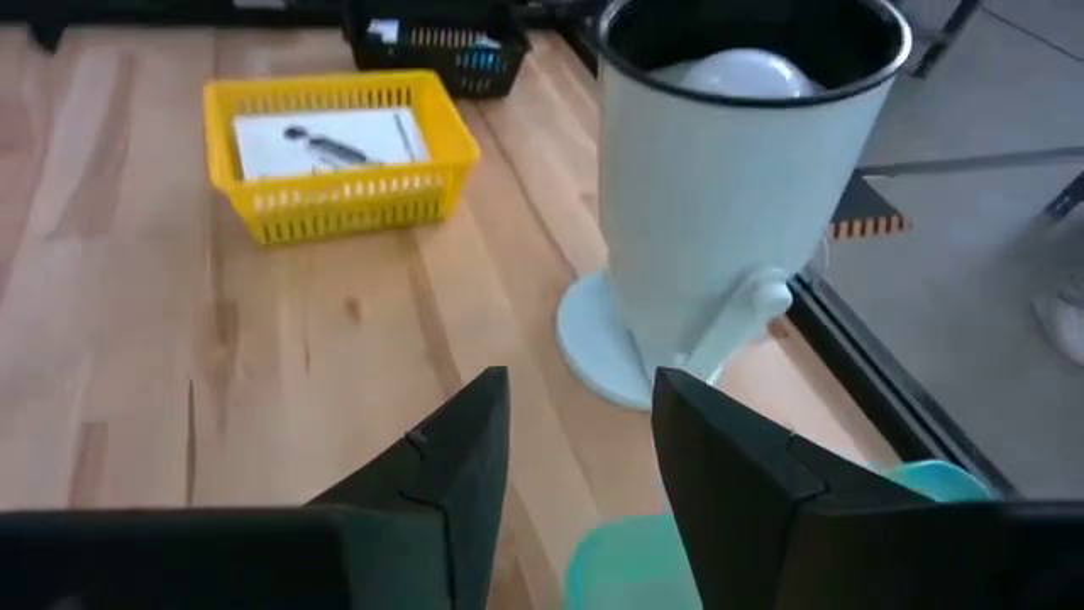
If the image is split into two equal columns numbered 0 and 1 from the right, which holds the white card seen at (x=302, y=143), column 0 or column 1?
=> column 1
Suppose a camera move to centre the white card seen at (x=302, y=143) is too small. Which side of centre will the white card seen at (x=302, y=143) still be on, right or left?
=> left
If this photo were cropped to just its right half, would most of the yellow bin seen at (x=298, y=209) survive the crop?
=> no
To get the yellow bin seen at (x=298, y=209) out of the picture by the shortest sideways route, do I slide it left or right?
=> left
